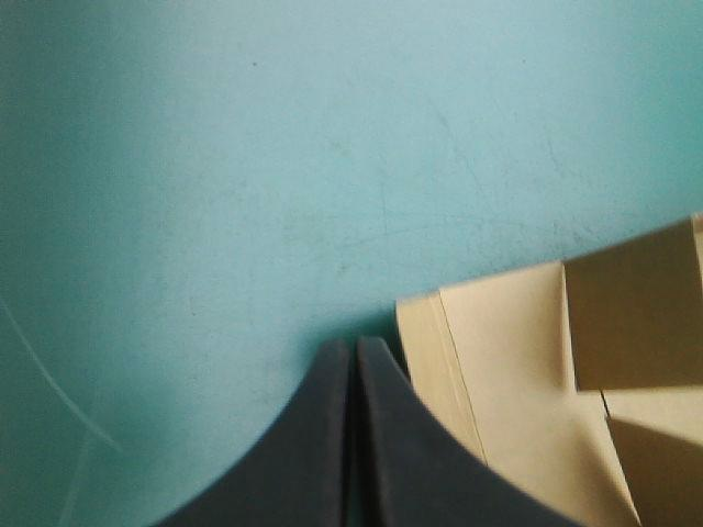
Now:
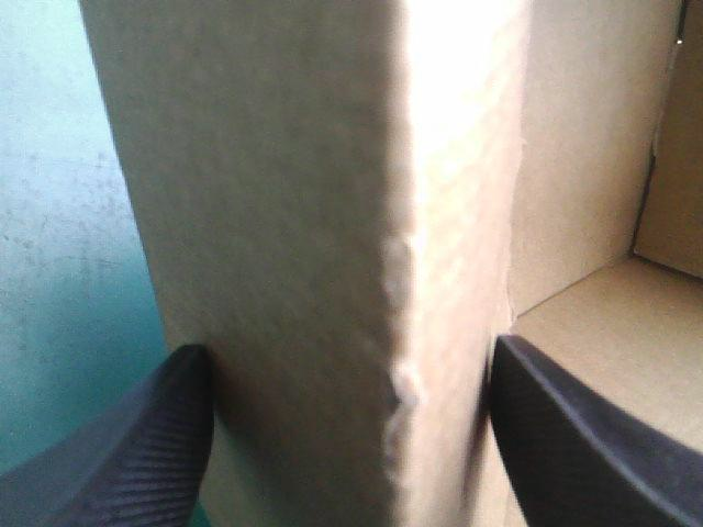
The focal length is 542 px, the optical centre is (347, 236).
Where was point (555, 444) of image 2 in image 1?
on the gripper
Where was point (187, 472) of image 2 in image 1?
on the gripper
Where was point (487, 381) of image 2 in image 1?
on the gripper
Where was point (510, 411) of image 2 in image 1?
on the gripper
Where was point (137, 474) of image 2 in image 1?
on the gripper
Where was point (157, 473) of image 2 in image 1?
on the gripper
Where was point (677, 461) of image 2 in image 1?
on the gripper
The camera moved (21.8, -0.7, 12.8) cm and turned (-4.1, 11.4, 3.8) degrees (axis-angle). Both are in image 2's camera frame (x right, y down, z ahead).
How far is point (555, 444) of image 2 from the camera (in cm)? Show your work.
In image 1: it moves with the camera, so can't triangulate
Estimated depth ≈ 8.8 cm
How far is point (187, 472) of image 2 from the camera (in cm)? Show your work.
In image 1: it moves with the camera, so can't triangulate
Estimated depth ≈ 10.1 cm
